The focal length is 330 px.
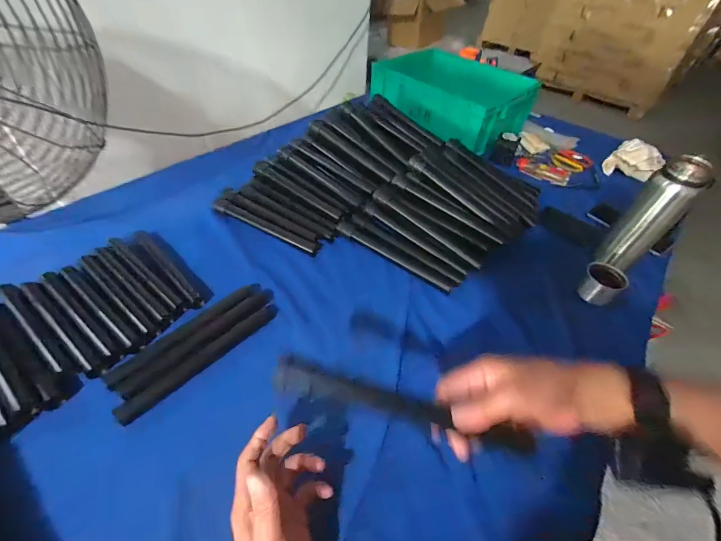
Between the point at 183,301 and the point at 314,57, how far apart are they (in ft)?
3.511

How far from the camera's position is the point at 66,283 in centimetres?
53.1

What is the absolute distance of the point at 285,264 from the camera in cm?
60.2

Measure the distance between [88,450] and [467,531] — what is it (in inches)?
17.31

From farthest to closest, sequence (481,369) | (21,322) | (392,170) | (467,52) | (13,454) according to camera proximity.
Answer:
(467,52), (392,170), (21,322), (13,454), (481,369)

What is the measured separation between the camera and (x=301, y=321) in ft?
1.728

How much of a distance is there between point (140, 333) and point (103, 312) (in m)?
0.072

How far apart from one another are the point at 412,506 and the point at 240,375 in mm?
281

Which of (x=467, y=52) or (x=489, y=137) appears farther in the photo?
(x=467, y=52)

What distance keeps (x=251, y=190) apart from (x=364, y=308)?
1.219 ft

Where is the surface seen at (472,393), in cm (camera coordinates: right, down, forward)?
(10.9, 11.9, 31.6)

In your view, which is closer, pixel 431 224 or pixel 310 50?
pixel 431 224

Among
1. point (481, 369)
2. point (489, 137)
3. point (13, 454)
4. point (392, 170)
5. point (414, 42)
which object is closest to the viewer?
point (481, 369)

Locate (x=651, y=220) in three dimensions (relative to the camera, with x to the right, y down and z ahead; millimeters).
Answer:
(500, -86, 559)

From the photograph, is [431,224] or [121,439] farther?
[431,224]

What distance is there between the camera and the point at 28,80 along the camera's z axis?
1.712 feet

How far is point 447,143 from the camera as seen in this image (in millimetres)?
779

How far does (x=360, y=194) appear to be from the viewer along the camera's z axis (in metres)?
0.675

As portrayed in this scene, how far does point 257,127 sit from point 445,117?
687mm

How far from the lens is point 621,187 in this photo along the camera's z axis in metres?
0.895

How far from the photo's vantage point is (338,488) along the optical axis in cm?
37.2

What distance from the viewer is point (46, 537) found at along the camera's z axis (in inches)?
12.58

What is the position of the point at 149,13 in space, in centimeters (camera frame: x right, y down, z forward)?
(-54.5, -66.5, 84.2)
